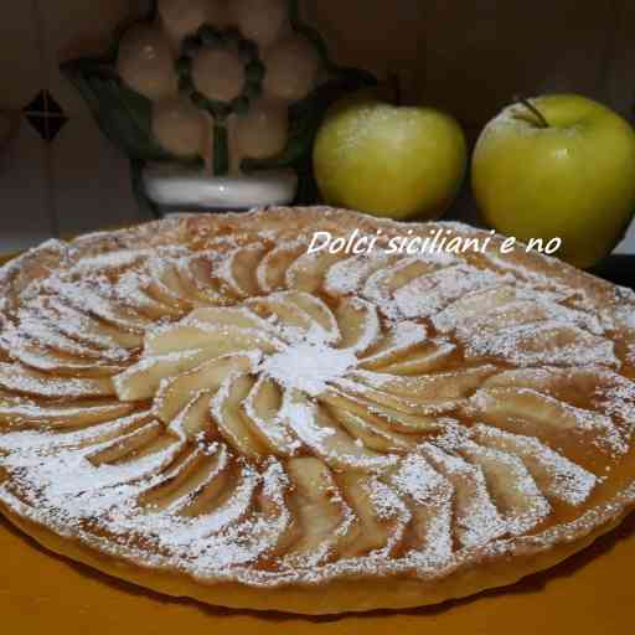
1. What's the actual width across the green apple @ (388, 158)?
3.2 inches wide.
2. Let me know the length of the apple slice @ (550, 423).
I make the apple slice @ (550, 423) about 2.6 inches.
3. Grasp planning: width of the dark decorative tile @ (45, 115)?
I'd estimate 1.1 inches.
